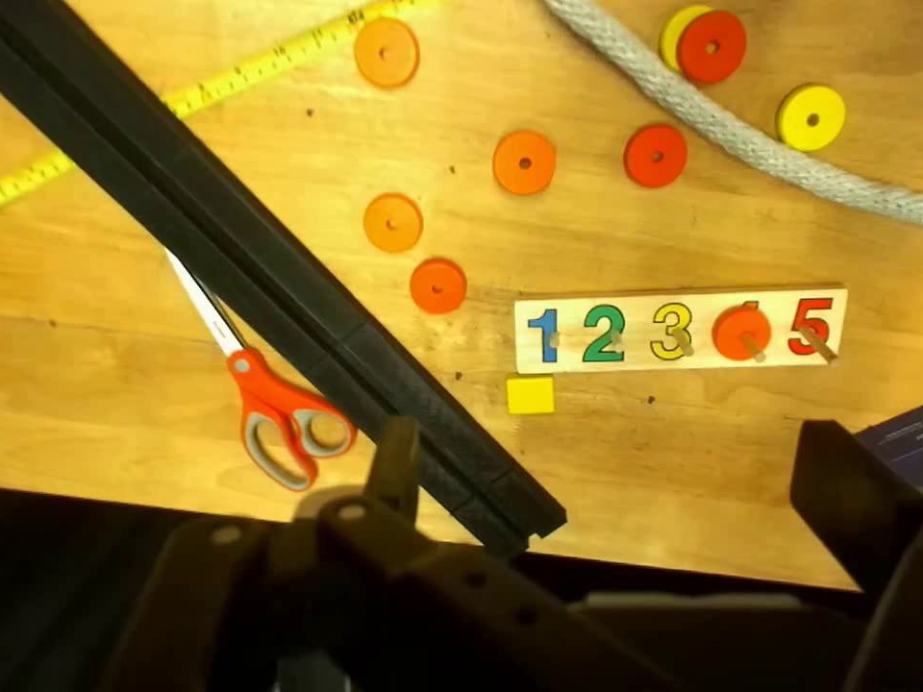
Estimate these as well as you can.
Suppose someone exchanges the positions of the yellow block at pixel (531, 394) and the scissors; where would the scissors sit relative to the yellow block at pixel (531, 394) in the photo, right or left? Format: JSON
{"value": "right"}
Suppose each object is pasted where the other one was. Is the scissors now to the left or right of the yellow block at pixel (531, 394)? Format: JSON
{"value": "right"}
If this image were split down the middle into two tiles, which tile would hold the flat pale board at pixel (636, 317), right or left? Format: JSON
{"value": "right"}
